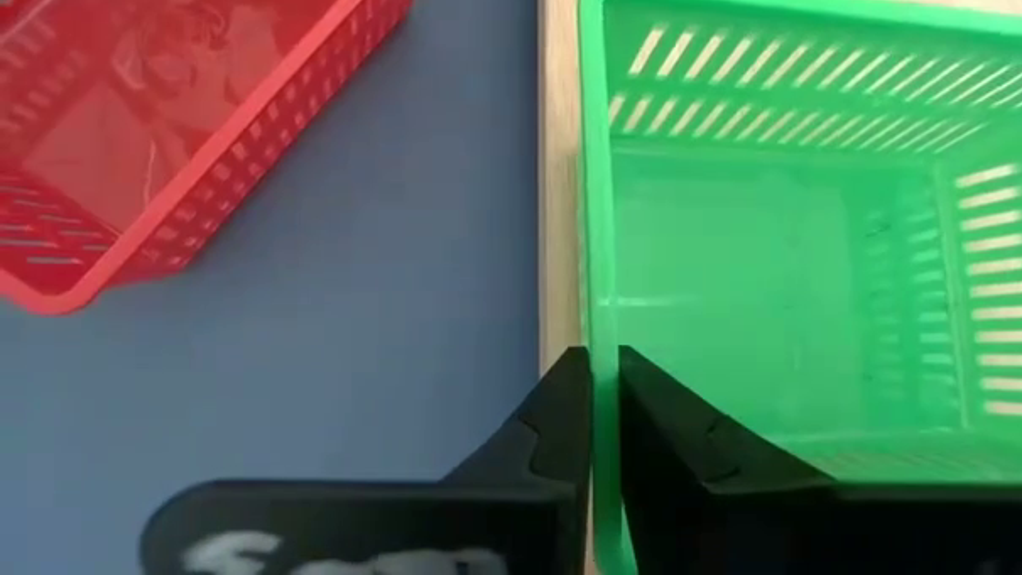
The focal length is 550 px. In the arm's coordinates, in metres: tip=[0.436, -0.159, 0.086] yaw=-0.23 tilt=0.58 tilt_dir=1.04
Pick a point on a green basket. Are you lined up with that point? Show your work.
Green basket: at (811, 256)
Going straight down, the gripper lands at: (521, 376)
Error right in the picture ≈ 0.088 m
Error up in the picture ≈ 0.039 m
Picture right, in the arm's axes = (cos(yaw), sin(yaw)) = (cos(-0.23), sin(-0.23)) = (0.974, -0.228)
Picture up, in the arm's axes = (-sin(yaw), cos(yaw)) = (0.228, 0.974)
Move = error right × picture right + error up × picture up = 0.088 × (0.974, -0.228) + 0.039 × (0.228, 0.974) = (0.095, 0.018) m
Target = tip + move = (0.436, -0.159) + (0.095, 0.018) = (0.531, -0.141) m
Length of the move = √(0.095² + 0.018²) = 0.097 m
Lined up (within 0.02 m)? 0.097 ≥ 0.02, so no
